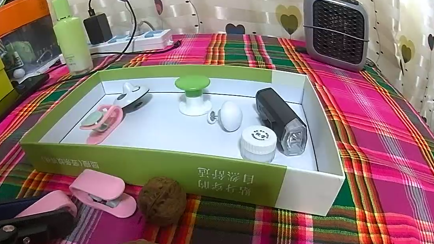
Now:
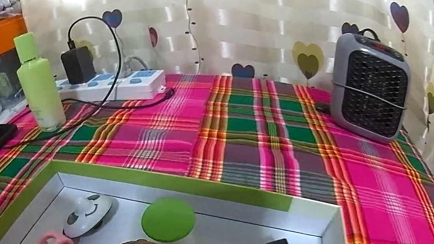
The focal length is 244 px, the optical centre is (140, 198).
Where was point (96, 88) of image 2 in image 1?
[117, 43]
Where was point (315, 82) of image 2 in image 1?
[297, 36]
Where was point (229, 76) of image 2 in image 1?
[224, 33]
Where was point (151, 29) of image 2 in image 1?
[156, 0]
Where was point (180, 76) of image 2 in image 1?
[183, 35]
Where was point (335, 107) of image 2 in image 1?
[308, 45]
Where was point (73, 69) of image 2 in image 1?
[94, 31]
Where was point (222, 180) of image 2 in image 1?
hidden
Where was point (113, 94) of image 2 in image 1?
[131, 47]
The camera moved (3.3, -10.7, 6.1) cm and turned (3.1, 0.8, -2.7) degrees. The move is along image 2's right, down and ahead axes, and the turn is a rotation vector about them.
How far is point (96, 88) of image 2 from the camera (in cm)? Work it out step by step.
Match in image 1: (117, 43)
Lens distortion: too large to triangulate
Estimated depth ≈ 36.6 cm
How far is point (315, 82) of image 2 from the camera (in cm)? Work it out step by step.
Match in image 1: (297, 36)
Lens distortion: too large to triangulate
Estimated depth ≈ 33.0 cm
